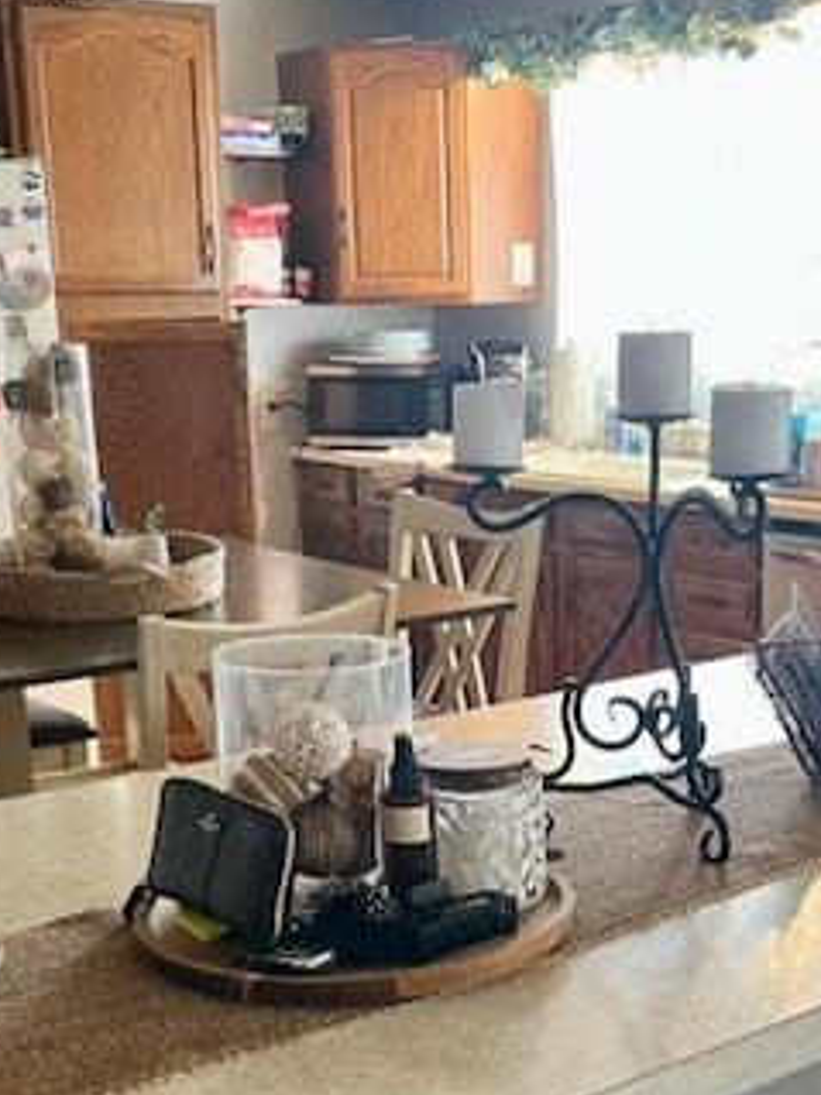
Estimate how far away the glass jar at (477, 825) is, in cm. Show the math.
Edges: (497, 743), (524, 910)
Actual size ≈ 12.4 cm
Size in pixels = sqrt((524 - 497)^2 + (910 - 743)^2) = 169 px
Focal length ≈ 1690 px
Distance = focal length * actual size / size in pixels = 1690 * 12.4 / 169 = 124.0 cm
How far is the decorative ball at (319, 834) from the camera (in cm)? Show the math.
Edges: (323, 799), (323, 879)
Actual size ≈ 5.8 cm
Size in pixels = 879 - 799 = 80 px
Distance = focal length * actual size / size in pixels = 1690 * 5.8 / 80 = 122.5 cm
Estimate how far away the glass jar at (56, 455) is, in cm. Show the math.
Edges: (50, 344), (66, 568)
Actual size ≈ 37.9 cm
Size in pixels = sqrt((66 - 50)^2 + (568 - 344)^2) = 225 px
Distance = focal length * actual size / size in pixels = 1690 * 37.9 / 225 = 284.7 cm
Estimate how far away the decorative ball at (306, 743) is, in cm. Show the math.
Edges: (283, 712), (341, 770)
Actual size ≈ 6.0 cm
Size in pixels = sqrt((341 - 283)^2 + (770 - 712)^2) = 82 px
Distance = focal length * actual size / size in pixels = 1690 * 6.0 / 82 = 123.7 cm
